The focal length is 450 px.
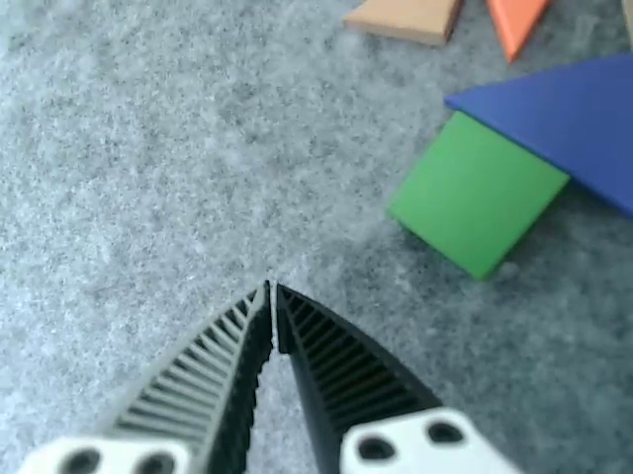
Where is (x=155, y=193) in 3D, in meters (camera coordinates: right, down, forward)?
(-0.063, -0.018, 0.177)

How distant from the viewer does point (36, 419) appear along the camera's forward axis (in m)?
0.190

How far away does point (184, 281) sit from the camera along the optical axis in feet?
0.553

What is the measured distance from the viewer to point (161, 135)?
0.179m

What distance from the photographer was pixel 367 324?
14.3 centimetres

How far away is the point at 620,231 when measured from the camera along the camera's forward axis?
0.395 feet

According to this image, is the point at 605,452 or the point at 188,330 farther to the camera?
the point at 188,330

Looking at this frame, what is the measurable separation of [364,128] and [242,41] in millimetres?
61

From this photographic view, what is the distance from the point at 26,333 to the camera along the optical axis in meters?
0.197

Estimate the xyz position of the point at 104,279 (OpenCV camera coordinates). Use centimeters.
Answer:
(-8.6, 1.7, 18.3)

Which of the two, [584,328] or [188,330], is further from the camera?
[188,330]

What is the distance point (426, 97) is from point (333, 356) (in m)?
0.089

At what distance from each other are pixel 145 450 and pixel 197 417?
11 millimetres

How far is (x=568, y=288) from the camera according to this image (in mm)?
124

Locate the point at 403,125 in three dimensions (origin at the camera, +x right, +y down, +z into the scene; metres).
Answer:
(0.028, -0.036, 0.144)

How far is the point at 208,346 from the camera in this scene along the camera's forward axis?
0.100 metres

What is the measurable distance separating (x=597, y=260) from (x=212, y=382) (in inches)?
4.14

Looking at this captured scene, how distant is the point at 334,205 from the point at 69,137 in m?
0.128

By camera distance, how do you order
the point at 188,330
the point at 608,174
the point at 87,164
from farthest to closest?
the point at 87,164 > the point at 188,330 > the point at 608,174

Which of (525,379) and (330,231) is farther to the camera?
(330,231)

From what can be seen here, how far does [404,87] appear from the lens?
145 mm

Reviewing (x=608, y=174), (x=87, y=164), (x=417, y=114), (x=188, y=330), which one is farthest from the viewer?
(x=87, y=164)

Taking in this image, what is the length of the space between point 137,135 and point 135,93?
1.8cm
